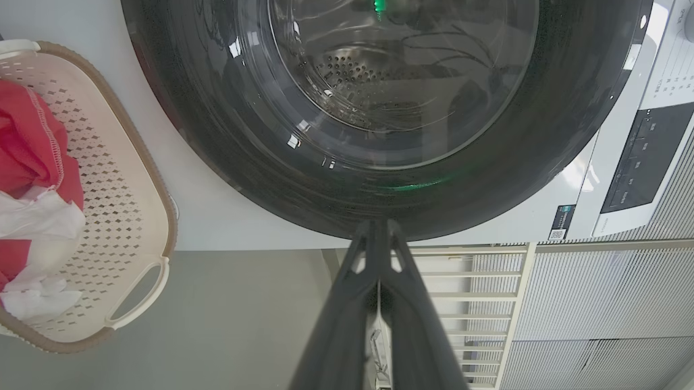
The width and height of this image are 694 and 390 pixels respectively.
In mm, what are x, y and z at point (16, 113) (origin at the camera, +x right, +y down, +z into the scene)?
(-311, -77, 319)

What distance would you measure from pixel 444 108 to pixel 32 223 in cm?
43.9

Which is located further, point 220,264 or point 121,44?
point 220,264

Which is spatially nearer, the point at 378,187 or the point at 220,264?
the point at 378,187

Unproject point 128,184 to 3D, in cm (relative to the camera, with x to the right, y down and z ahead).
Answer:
(-28.7, -1.5, 45.8)

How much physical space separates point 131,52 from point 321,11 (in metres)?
0.21

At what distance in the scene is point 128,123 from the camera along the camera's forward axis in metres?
0.42

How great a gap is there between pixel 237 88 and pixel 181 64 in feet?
0.18

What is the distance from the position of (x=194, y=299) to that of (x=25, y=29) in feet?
1.84

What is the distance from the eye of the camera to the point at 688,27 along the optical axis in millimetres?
267

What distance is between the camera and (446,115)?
368 mm

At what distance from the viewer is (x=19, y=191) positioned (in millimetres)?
320

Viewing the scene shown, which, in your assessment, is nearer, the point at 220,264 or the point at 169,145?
the point at 169,145

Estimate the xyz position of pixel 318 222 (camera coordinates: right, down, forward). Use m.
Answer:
(-0.035, 0.034, 0.429)

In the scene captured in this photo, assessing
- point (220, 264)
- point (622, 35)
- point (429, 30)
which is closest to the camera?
point (622, 35)

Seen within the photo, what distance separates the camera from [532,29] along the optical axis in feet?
0.94

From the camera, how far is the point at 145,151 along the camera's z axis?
0.44 m

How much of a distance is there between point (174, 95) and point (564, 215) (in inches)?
19.46

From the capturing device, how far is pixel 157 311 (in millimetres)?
641

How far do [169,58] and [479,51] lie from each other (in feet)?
1.02

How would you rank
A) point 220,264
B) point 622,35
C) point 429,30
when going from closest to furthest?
point 622,35
point 429,30
point 220,264

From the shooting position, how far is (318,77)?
1.271 feet

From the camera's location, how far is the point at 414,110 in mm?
382
